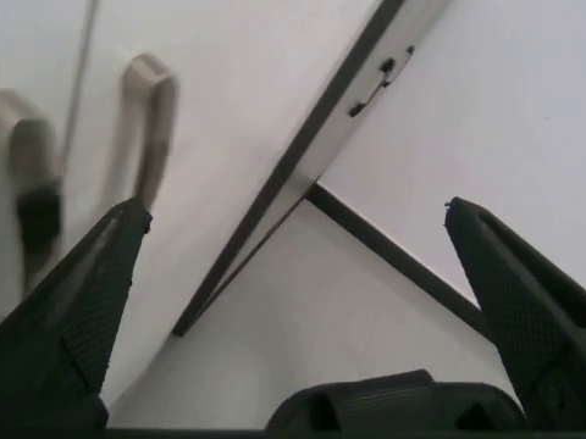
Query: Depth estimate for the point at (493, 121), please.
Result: The camera sees the point at (493, 121) at a depth of 0.911 m.
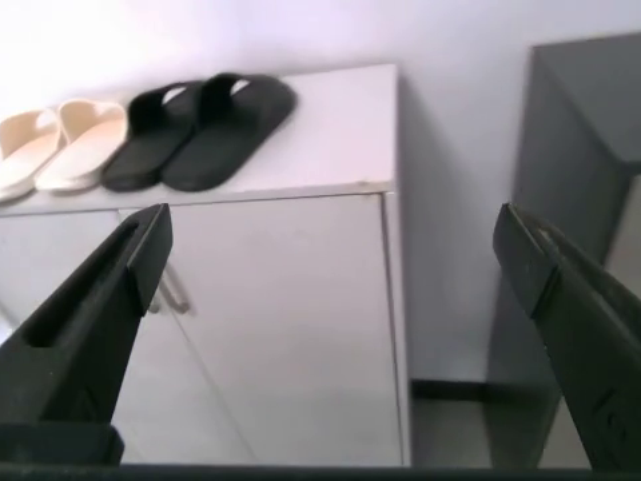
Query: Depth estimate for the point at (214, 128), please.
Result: The camera sees the point at (214, 128) at a depth of 0.459 m.
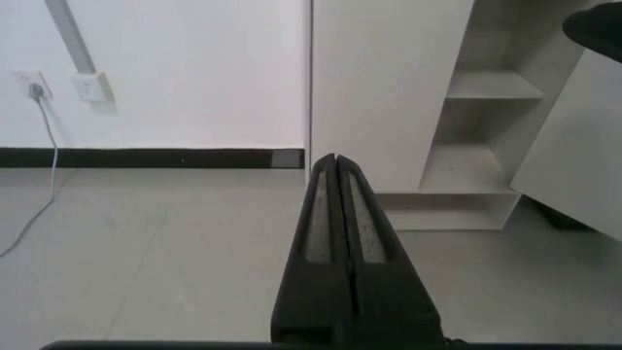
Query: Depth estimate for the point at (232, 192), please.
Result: The camera sees the point at (232, 192) at a depth of 0.811 m.
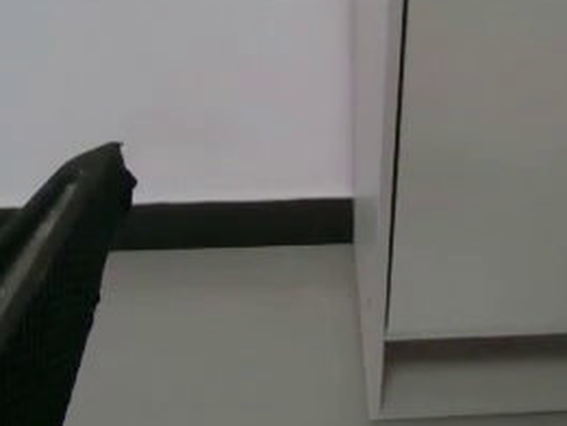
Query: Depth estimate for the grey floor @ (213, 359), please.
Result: The camera sees the grey floor @ (213, 359) at a depth of 0.685 m.
